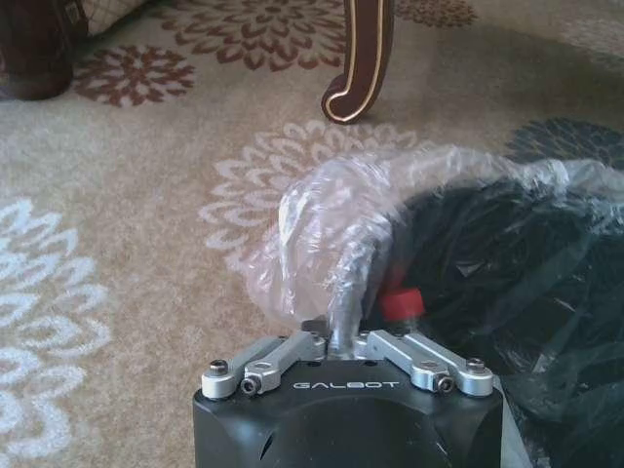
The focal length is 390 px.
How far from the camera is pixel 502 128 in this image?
0.727m

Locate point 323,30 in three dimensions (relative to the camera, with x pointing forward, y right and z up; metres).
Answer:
(0.899, 0.021, 0.490)

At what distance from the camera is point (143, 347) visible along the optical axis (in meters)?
0.406

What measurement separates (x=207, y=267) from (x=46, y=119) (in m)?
0.386

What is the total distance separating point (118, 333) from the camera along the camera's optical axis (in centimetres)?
41.2

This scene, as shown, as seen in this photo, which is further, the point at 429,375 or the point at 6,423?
the point at 6,423

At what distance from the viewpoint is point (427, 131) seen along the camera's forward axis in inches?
27.47

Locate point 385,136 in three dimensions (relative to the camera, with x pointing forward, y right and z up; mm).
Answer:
(681, 126, 182)

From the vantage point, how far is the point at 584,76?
906 mm

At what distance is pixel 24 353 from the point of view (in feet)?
1.263

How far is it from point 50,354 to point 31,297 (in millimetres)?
75

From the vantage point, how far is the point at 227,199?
549 mm

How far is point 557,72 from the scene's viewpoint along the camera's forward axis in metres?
0.900

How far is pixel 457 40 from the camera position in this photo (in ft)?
3.111

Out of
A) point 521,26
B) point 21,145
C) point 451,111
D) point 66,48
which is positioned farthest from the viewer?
point 521,26

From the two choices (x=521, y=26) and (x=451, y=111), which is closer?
(x=451, y=111)

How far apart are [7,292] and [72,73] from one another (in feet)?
1.454

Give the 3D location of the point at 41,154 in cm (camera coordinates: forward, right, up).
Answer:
(55.1, -39.6, 12.2)

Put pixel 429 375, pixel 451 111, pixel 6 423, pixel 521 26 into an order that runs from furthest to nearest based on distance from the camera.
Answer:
pixel 521 26
pixel 451 111
pixel 6 423
pixel 429 375

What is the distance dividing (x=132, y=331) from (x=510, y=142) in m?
0.686

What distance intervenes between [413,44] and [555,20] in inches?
20.76

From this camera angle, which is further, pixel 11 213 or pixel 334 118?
pixel 334 118

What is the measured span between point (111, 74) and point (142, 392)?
0.591 m
